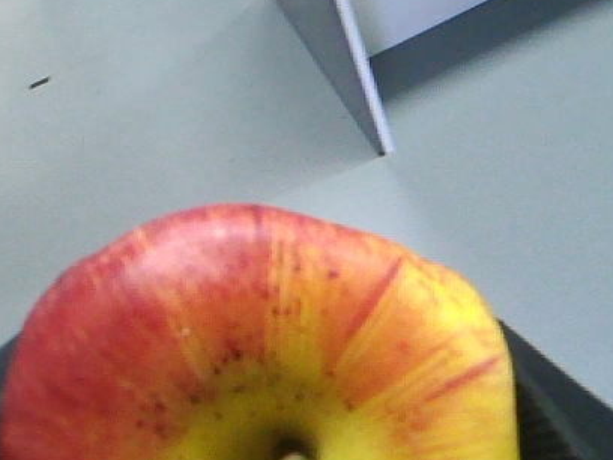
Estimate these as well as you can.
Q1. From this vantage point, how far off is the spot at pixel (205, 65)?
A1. 1.98 metres

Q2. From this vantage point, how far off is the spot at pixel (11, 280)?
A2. 1.69 metres

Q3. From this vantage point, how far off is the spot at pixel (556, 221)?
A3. 1.37 metres

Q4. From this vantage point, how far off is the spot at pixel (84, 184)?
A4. 1.82 metres

